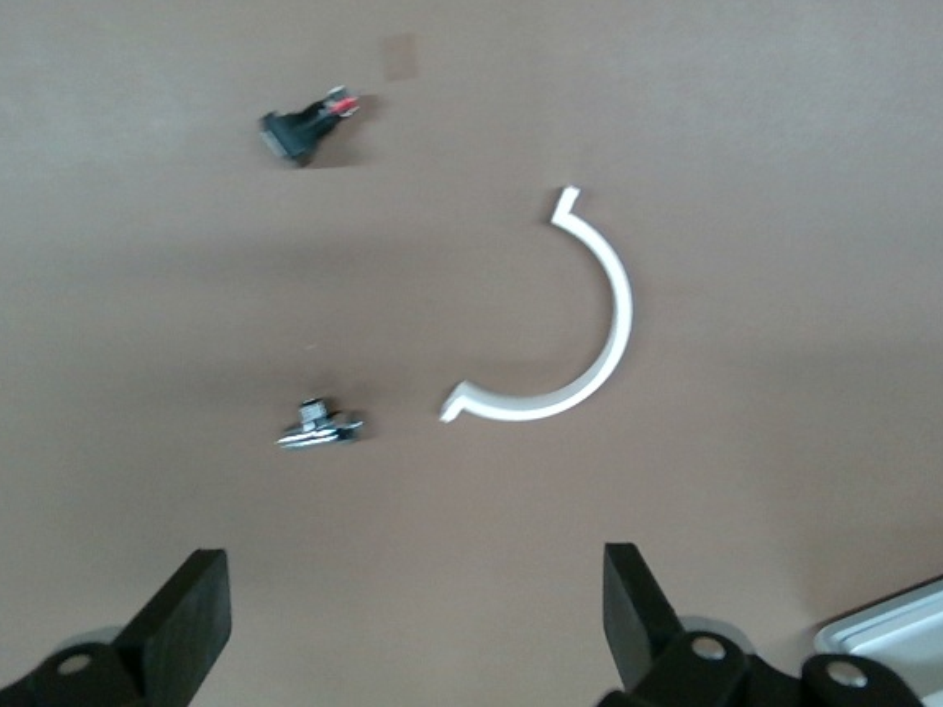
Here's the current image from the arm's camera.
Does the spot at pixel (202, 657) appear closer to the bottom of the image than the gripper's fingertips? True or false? True.
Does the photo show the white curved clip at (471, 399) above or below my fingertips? Above.
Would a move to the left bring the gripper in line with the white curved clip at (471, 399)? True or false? False.
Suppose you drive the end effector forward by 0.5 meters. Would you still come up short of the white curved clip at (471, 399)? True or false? False.
